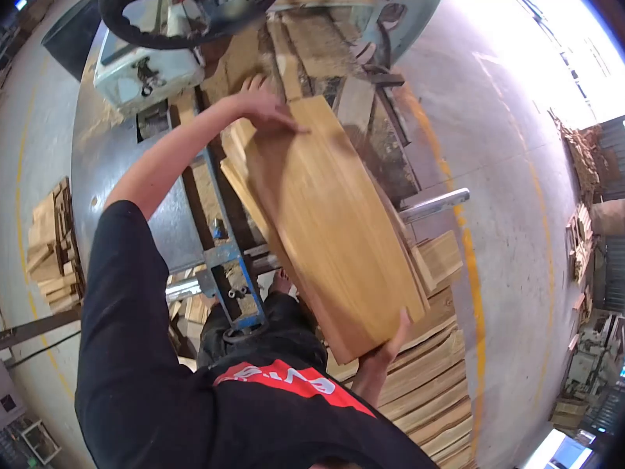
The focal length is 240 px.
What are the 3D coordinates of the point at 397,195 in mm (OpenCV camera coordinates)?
(220, -102, 592)

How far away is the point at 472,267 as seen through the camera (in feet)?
5.19

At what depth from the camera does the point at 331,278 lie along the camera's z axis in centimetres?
40.6

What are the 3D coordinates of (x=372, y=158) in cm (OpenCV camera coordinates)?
(15.4, -19.4, 58.2)

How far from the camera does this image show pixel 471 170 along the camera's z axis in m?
1.61

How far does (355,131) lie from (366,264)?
0.34 metres

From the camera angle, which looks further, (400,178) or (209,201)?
(400,178)

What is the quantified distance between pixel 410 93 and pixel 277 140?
1.73 meters

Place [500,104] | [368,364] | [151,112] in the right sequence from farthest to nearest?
[500,104]
[151,112]
[368,364]

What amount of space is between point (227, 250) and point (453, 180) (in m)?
1.73

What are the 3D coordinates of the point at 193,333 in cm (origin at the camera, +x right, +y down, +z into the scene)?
(-73.2, 61.3, 126.3)

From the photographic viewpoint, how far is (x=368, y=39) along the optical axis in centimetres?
123.1

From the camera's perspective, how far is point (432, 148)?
1.58 m

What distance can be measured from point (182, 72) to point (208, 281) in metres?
0.53

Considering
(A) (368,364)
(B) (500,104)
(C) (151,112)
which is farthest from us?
(B) (500,104)

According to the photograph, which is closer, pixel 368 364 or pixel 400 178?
pixel 368 364

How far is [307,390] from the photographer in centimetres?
23.3

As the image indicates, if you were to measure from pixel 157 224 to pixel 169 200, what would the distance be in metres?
0.07

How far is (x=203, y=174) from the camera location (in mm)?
503

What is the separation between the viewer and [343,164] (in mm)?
439

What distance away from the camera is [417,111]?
158.0 cm

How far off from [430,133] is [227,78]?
1.61 metres

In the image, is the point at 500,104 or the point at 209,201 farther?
the point at 500,104
